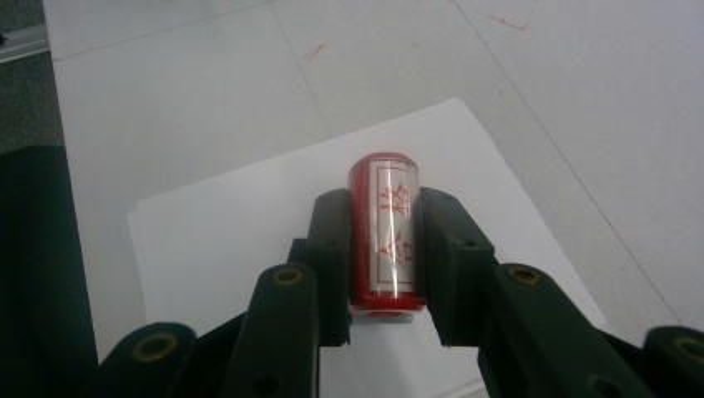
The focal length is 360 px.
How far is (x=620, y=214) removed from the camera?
0.489ft

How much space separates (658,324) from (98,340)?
0.203 m

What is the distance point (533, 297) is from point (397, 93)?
12.4 centimetres

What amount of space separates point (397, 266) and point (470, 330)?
2.2cm

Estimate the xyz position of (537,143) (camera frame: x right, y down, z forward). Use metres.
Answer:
(0.083, -0.025, 0.160)

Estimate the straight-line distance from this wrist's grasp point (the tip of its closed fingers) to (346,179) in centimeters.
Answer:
4.0

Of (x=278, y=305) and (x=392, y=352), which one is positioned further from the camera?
(x=392, y=352)

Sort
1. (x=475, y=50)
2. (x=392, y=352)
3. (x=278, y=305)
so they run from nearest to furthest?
(x=278, y=305), (x=392, y=352), (x=475, y=50)

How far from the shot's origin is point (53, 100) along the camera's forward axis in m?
0.860

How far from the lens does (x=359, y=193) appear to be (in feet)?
0.321

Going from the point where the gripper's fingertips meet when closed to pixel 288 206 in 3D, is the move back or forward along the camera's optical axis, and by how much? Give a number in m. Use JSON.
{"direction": "forward", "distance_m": 0.031}

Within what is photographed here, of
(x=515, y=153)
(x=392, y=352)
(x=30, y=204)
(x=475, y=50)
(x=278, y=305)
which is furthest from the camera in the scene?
(x=30, y=204)

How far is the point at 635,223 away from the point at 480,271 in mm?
118

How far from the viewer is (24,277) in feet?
0.641

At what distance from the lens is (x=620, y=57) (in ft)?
0.591

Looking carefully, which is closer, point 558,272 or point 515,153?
point 558,272

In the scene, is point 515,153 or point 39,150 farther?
point 39,150

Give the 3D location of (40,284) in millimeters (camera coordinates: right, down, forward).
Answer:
(-169, 47, 195)

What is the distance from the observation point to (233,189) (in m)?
0.146

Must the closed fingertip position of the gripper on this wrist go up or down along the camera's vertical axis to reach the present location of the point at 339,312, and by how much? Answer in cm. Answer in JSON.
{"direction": "down", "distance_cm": 1.8}

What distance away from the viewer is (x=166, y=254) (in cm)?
13.6

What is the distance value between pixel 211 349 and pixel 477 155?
128 mm

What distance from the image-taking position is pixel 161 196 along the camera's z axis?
0.473ft

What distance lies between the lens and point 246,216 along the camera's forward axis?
141 mm

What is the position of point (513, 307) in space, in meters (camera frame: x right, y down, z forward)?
(0.028, 0.019, 0.061)

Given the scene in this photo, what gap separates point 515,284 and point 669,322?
115mm

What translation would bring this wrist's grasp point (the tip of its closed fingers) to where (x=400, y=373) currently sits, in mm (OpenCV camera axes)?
(8, 53, 10)
